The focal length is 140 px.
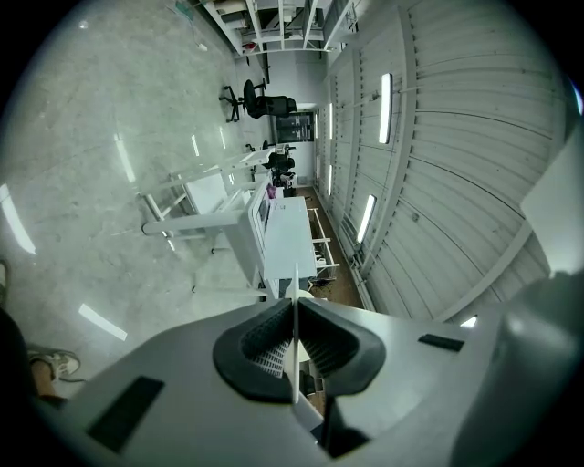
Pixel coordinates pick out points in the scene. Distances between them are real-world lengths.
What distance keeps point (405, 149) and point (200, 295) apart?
330.9 centimetres

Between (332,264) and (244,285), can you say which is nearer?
(244,285)

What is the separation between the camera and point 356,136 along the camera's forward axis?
3092 mm

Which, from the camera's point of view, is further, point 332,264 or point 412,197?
point 332,264

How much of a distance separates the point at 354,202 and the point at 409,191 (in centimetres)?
226.8

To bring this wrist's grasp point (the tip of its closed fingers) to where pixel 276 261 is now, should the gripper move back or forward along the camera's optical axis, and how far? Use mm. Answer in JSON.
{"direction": "forward", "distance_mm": 526}

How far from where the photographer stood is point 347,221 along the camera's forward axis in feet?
14.53

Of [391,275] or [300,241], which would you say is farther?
[391,275]

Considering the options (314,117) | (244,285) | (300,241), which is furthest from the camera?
(314,117)

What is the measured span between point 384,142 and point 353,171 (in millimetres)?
2007

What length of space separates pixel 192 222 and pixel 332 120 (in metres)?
5.39

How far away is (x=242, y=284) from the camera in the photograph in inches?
85.70

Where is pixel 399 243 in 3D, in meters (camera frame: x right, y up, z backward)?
(2.028, -0.204, -2.248)

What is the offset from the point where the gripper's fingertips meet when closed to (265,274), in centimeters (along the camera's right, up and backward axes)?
(-12.8, -13.5, -49.1)

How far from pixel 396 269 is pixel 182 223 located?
3.24 m

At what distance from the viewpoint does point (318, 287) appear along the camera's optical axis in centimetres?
343.1

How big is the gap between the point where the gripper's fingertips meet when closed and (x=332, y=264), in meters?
3.38

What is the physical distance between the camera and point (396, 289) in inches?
89.48

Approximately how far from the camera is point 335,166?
482.7 cm

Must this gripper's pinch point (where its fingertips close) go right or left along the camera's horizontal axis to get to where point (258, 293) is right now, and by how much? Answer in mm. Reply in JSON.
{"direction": "left", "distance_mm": 274}

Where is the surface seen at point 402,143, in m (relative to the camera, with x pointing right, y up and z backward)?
(1.690, 1.365, -1.564)

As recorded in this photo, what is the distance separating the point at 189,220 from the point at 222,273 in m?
1.20

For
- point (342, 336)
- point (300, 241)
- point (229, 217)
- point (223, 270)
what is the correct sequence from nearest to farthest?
point (342, 336) → point (229, 217) → point (300, 241) → point (223, 270)

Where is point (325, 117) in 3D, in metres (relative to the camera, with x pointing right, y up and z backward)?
(1.150, 4.070, -3.969)

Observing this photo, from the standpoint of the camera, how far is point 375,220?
2995 mm

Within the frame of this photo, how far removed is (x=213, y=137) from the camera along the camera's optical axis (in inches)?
55.89

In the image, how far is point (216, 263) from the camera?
58.69 inches
